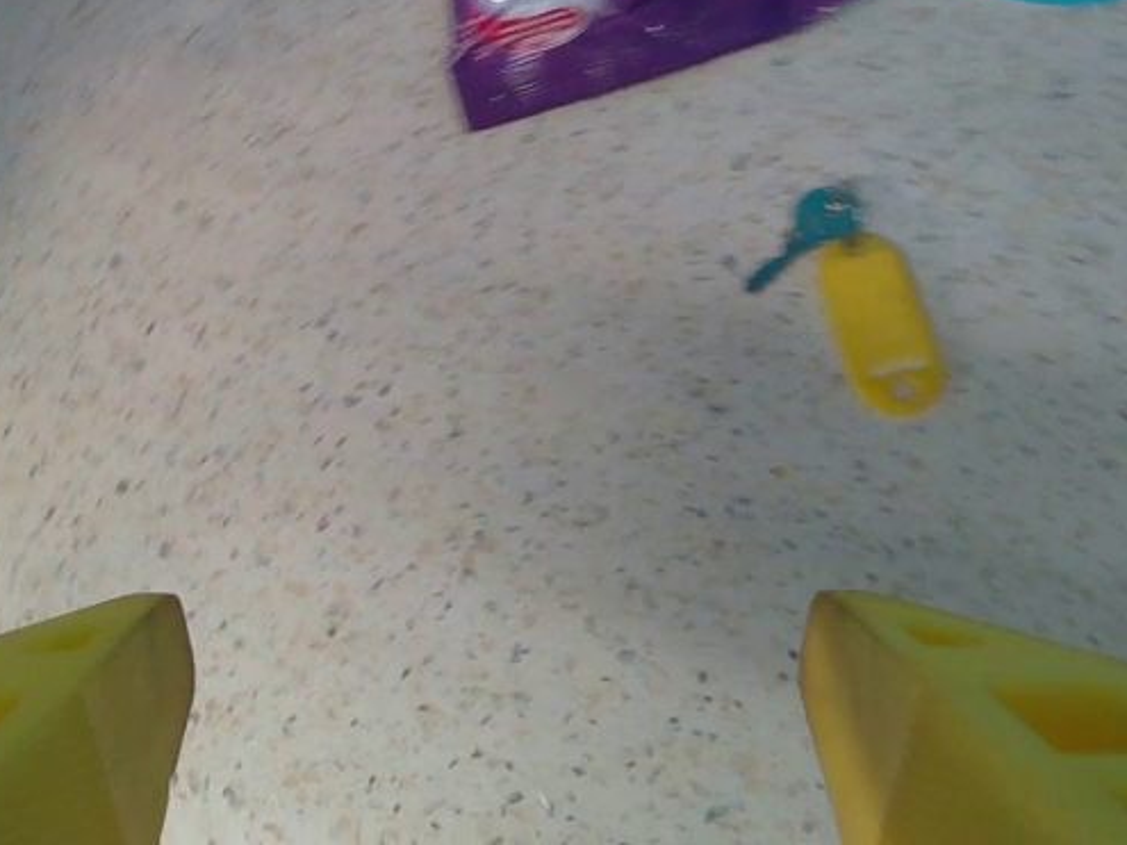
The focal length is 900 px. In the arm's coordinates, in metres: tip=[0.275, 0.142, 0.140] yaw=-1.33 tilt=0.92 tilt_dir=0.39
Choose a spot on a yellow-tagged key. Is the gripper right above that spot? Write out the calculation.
Yellow-tagged key: at (870, 315)
Going straight down, the gripper lands at: (601, 690)
Gap right in the picture ~ 0.074 m
Gap up in the picture ~ 0.087 m
Picture right, in the arm's axes = (cos(yaw), sin(yaw)) = (cos(-1.33), sin(-1.33)) = (0.238, -0.971)
Picture up, in the arm's axes = (-sin(yaw), cos(yaw)) = (0.971, 0.238)
Move = gap right * picture right + gap up * picture up = 0.074 * (0.238, -0.971) + 0.087 * (0.971, 0.238) = (0.102, -0.051) m
New position = tip + move = (0.275, 0.142) + (0.102, -0.051) = (0.377, 0.091) m
Length of the move = sqrt(0.102**2 + (-0.051)**2) = 0.114 m
Lined up (within 0.02 m)? 0.114 >= 0.02, so no
